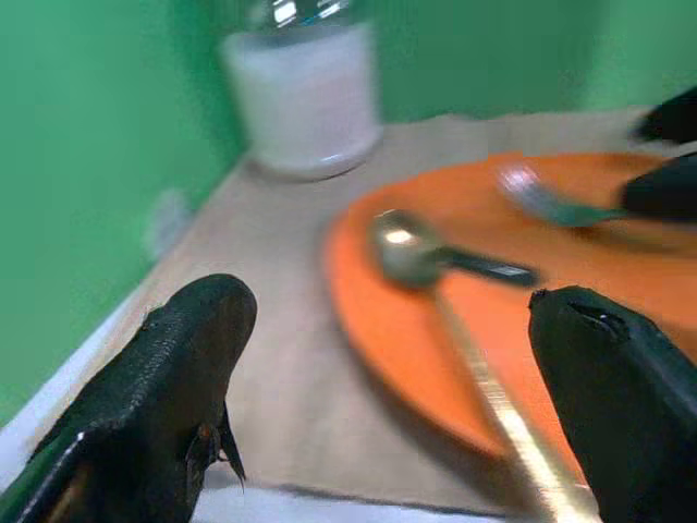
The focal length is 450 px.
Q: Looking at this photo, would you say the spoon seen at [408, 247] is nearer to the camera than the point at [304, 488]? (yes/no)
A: No
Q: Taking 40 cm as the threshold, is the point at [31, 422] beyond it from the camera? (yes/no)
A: No
